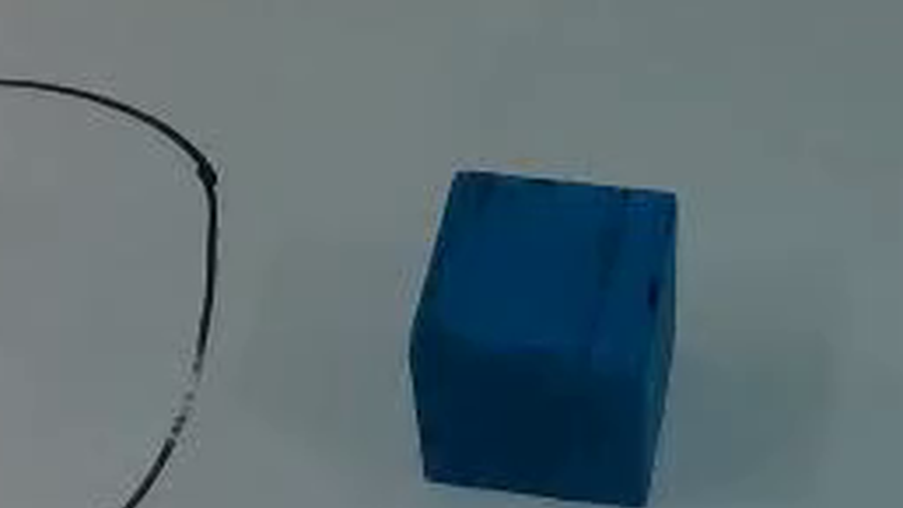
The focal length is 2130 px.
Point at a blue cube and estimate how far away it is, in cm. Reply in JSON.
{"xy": [547, 306], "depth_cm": 43.9}
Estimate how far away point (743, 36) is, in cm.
56.9
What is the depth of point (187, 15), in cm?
57.4
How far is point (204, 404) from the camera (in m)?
0.49
